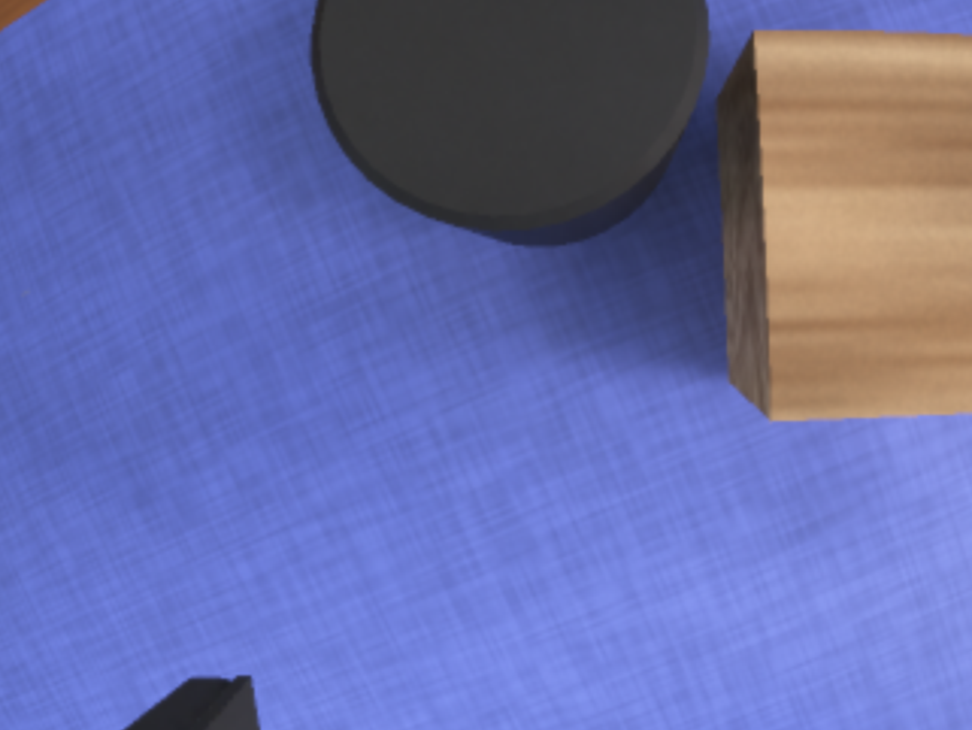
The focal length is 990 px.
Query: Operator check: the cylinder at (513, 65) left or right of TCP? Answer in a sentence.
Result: The lateral correction needed for the cylinder at (513, 65) is to the left.
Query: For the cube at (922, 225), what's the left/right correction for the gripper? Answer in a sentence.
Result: The left/right gap between the gripper fingers and the cube at (922, 225) measures 23 mm right.
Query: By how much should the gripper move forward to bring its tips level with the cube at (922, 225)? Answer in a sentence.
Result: Along where the gripper points, the separation between its tips and the cube at (922, 225) is 6 mm.
